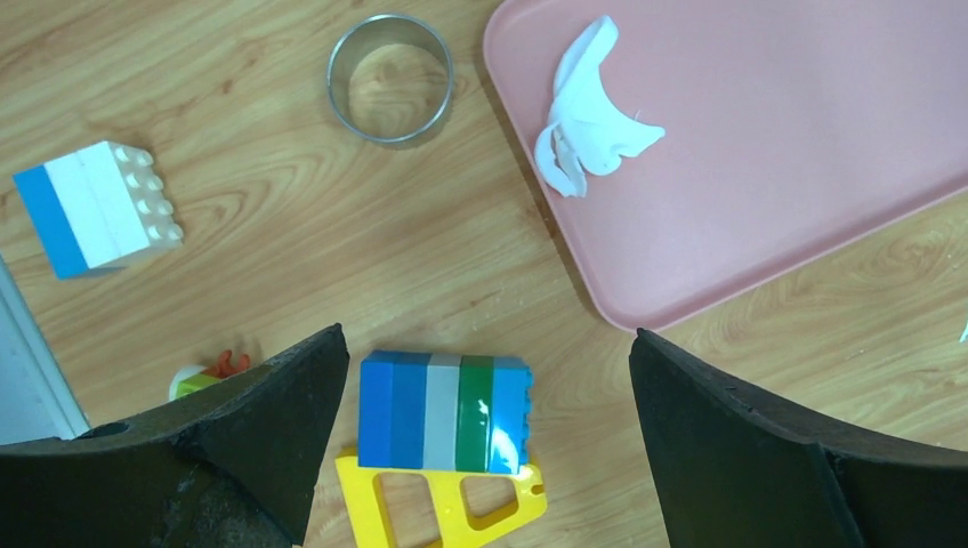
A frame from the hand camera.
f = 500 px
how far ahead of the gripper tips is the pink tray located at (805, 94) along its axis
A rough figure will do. ~0.20 meters
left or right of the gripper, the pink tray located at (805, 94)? right
